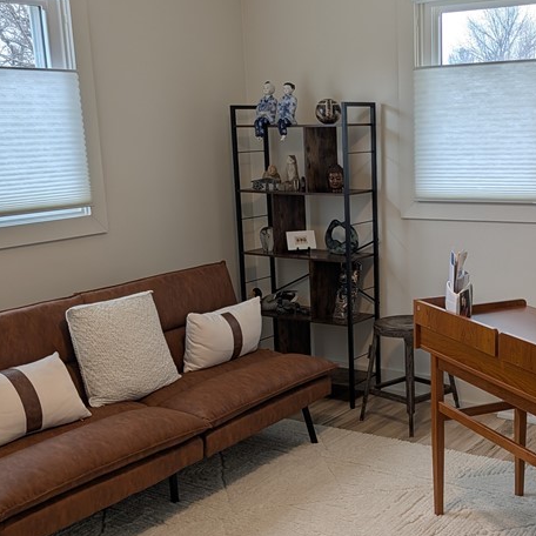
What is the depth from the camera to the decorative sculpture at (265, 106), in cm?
420.9
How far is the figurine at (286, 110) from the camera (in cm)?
414.4
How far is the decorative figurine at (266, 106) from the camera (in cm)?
420.9
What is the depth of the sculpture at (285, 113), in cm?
414.4
